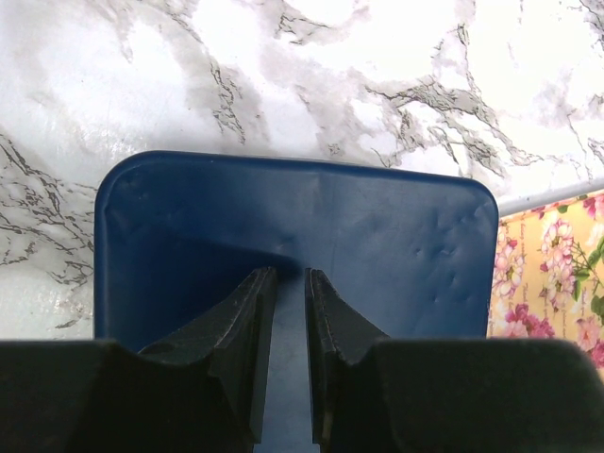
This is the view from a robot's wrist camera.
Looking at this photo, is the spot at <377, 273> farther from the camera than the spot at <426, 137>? no
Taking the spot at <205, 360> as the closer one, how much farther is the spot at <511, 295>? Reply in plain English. In this image, the spot at <511, 295> is behind the spot at <205, 360> by roughly 22.3 cm.
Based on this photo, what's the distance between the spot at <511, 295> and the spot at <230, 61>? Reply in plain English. Taking depth into account, the spot at <511, 295> and the spot at <230, 61> are 26.1 cm apart.
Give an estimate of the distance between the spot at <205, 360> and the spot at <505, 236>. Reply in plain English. distance from the spot at <205, 360> to the spot at <505, 236> is roughly 27.1 cm
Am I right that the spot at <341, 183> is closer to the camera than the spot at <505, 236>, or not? yes
